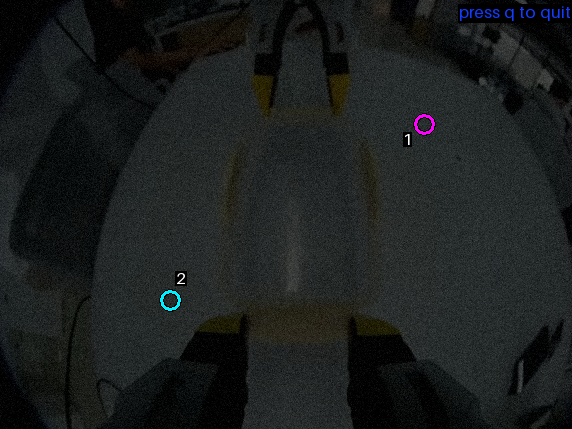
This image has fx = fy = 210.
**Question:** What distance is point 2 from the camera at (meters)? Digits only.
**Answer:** 0.189

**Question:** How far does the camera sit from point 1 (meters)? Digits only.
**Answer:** 0.288

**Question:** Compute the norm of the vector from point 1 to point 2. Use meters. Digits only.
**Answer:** 0.464

